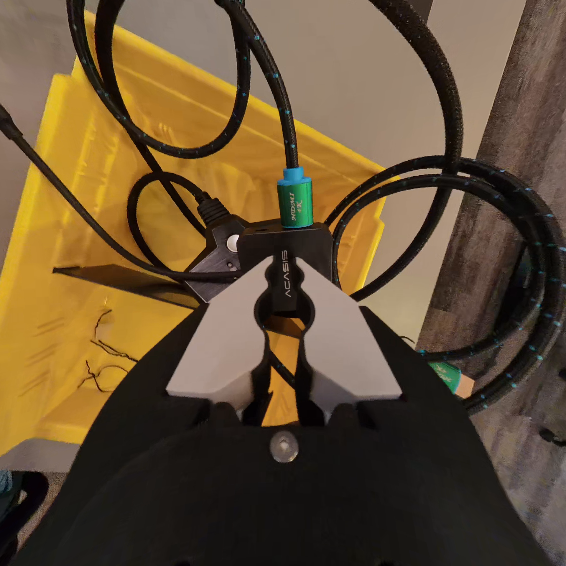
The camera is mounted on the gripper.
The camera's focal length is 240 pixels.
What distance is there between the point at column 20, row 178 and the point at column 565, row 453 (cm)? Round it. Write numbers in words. Two hundred seventy-eight centimetres.
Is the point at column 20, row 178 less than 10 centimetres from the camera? Nope.
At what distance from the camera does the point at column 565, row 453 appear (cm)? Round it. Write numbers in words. One hundred fifty-seven centimetres.
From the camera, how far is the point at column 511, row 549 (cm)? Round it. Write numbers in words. Four centimetres.
